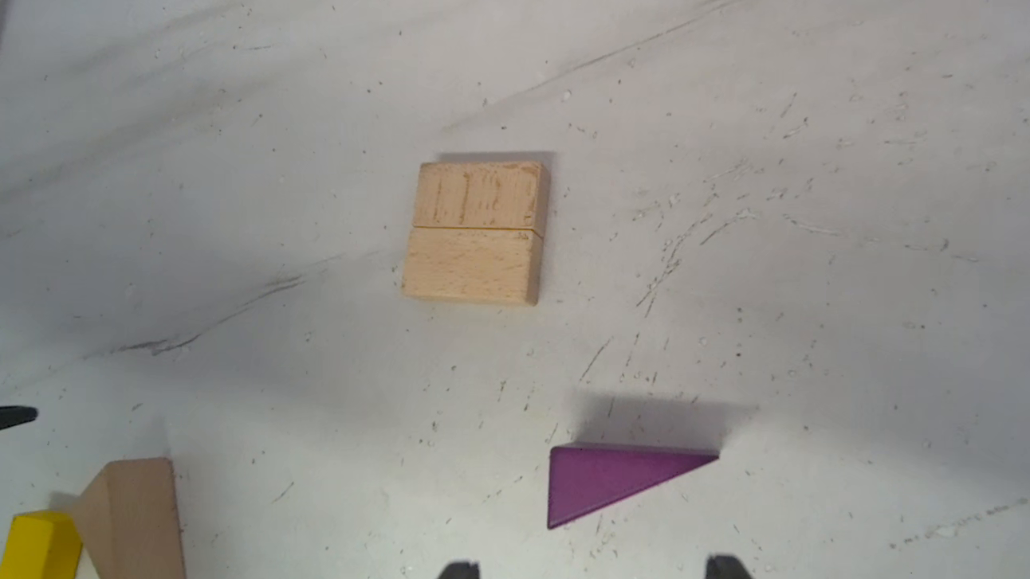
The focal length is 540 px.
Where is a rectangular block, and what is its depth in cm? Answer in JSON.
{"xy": [481, 266], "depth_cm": 23.5}
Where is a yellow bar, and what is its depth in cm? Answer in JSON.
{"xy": [35, 578], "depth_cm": 26.0}
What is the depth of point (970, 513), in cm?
18.5
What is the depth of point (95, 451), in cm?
28.6
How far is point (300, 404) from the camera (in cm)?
25.9
